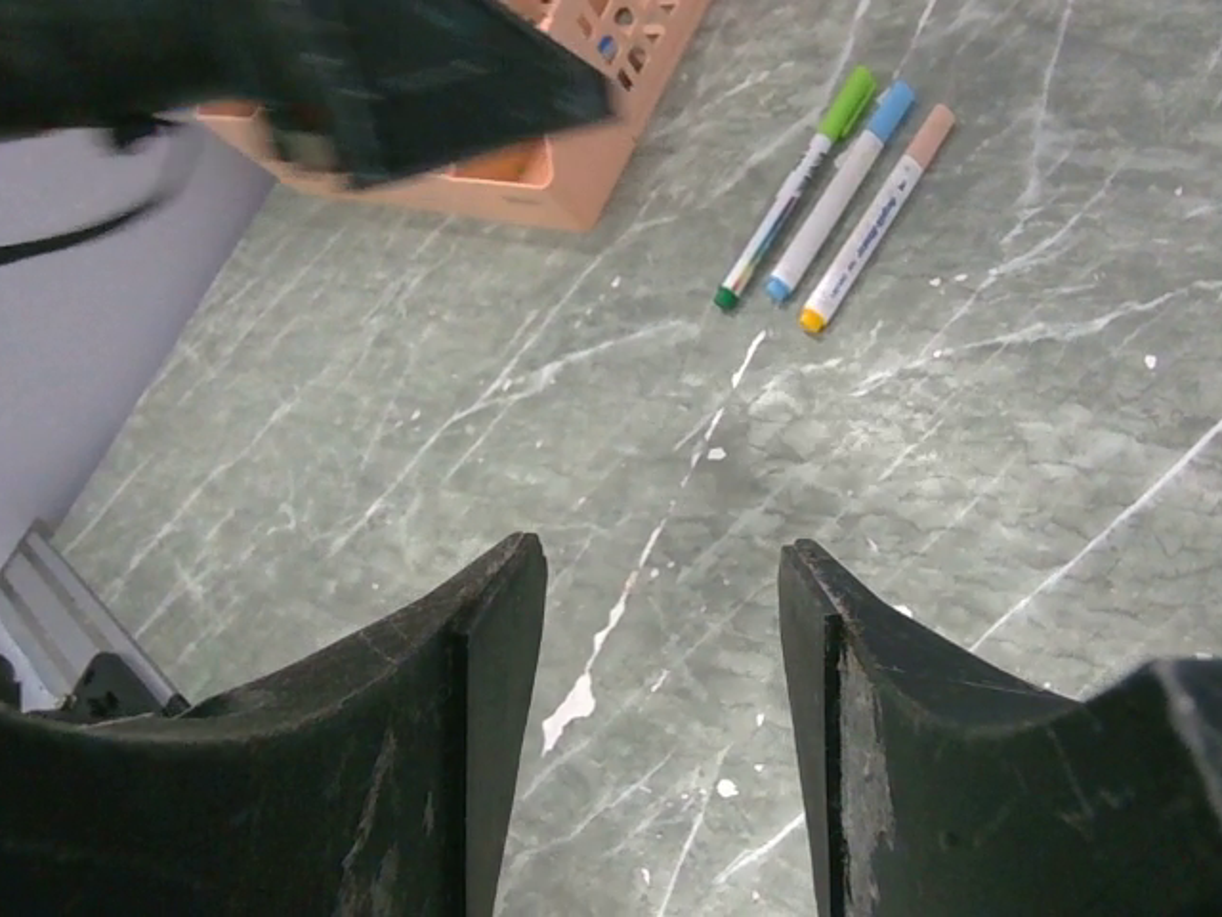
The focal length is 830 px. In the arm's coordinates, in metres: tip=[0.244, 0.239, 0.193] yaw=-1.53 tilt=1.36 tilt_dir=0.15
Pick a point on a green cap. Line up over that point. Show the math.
Green cap: pixel (854, 96)
Going straight down, the gripper lands at: (913, 713)
Offset right in the picture ≈ 0.008 m (measured in the arm's xy plane; from this camera angle, the point appears left of the landing spot)
Offset up in the picture ≈ 0.294 m
Picture right, in the arm's axes = (cos(yaw), sin(yaw)) = (cos(-1.53), sin(-1.53)) = (0.041, -0.999)
Picture up, in the arm's axes = (-sin(yaw), cos(yaw)) = (0.999, 0.041)
Move = offset right × picture right + offset up × picture up = 0.008 × (0.041, -0.999) + 0.294 × (0.999, 0.041) = (0.294, 0.004) m
New position = tip + move = (0.244, 0.239) + (0.294, 0.004) = (0.538, 0.243) m
Length of the move = √(0.294² + 0.004²) = 0.294 m
Already lined up (within 0.02 m)? 0.294 ≥ 0.02, so no
